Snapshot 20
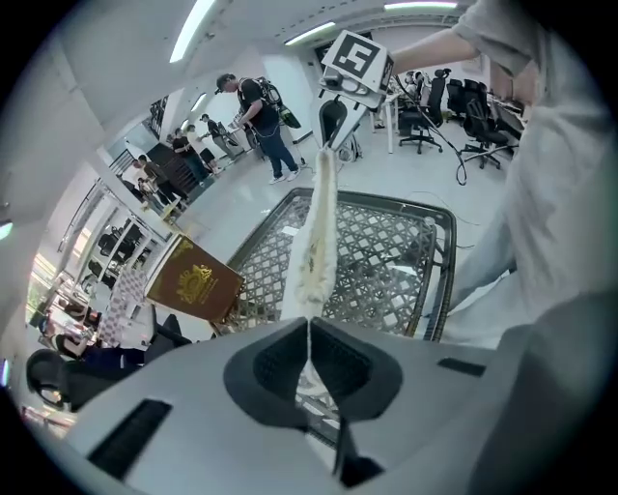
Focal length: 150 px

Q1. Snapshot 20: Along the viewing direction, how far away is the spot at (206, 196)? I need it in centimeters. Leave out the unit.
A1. 303.2

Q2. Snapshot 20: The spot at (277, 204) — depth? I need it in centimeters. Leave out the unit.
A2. 60.9

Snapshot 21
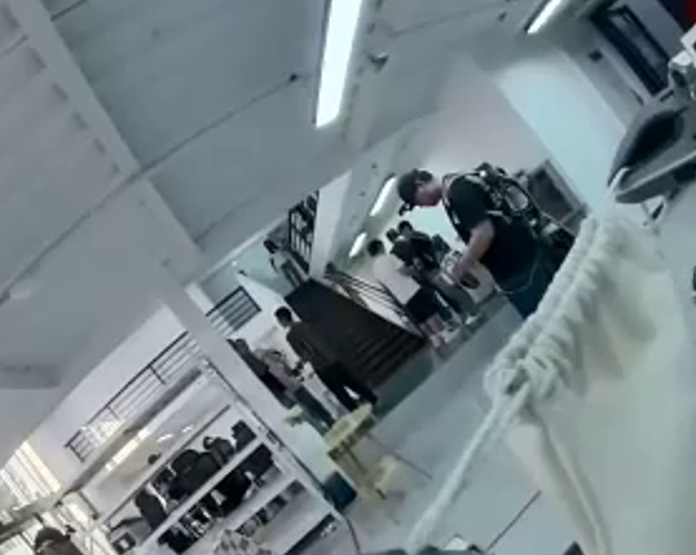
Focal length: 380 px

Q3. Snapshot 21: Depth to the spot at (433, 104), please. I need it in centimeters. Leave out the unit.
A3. 449.4

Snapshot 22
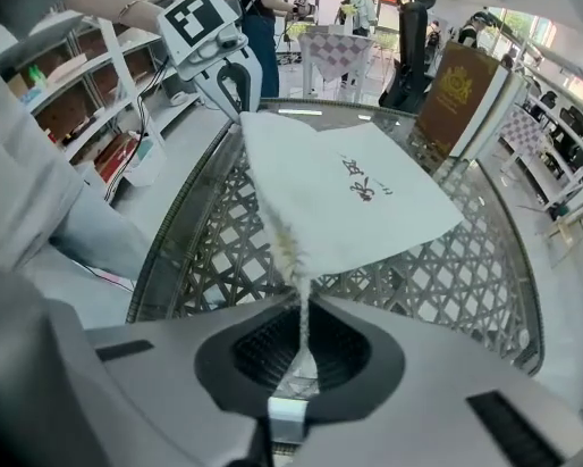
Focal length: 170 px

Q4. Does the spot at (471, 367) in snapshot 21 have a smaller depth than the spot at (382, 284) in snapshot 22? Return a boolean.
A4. False

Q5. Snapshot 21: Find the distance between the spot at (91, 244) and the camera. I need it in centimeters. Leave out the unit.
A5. 260.7

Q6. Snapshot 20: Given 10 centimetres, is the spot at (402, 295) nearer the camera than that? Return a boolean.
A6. False

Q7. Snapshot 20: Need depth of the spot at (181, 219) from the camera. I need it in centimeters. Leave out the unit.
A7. 271.2

